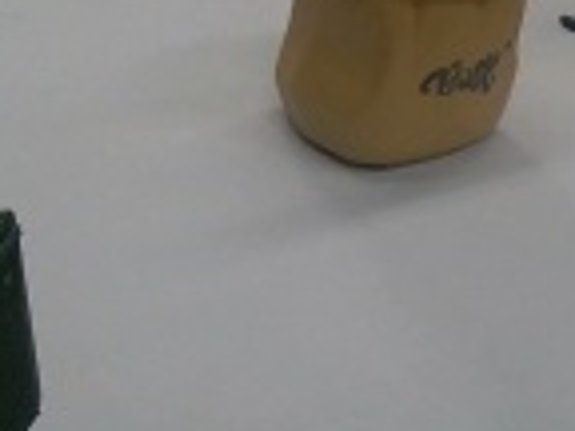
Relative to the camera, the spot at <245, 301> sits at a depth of 0.23 m.
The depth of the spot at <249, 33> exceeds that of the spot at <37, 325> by 0.15 m.
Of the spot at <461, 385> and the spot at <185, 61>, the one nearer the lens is the spot at <461, 385>.
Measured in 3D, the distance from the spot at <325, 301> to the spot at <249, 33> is 0.17 m.
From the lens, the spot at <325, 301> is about 0.24 m away.
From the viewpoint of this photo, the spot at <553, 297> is 0.24 m away.
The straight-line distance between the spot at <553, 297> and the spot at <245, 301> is 0.09 m.
